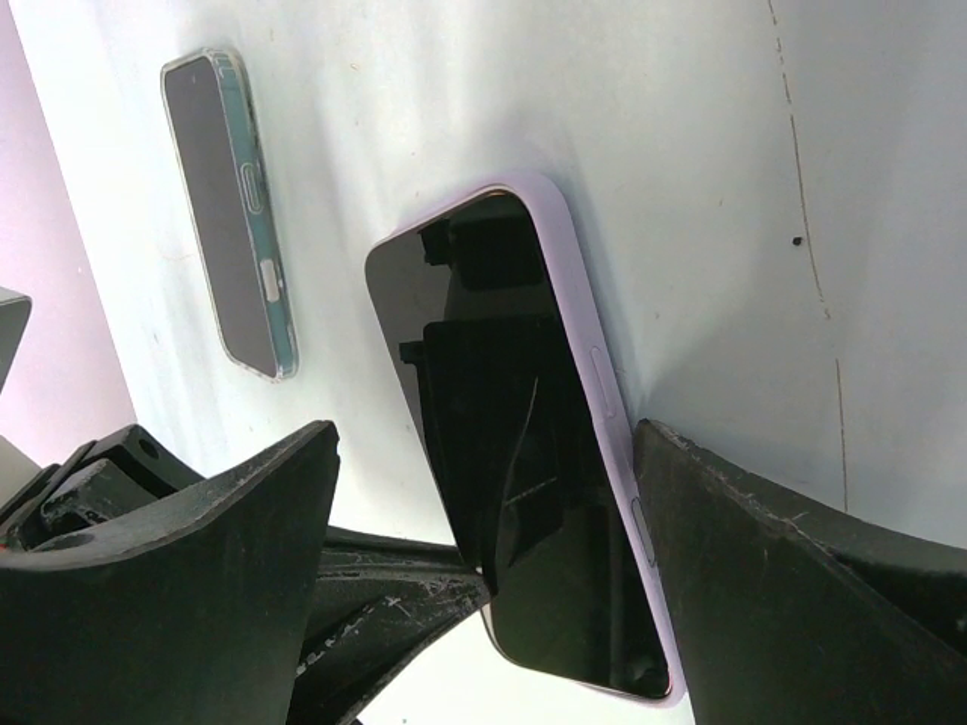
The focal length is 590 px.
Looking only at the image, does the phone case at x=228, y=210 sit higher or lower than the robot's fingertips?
higher

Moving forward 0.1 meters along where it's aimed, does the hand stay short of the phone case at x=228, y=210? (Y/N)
Y

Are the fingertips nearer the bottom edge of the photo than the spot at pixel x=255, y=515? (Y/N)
N

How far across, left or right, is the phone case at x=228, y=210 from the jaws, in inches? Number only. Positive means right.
-4.7

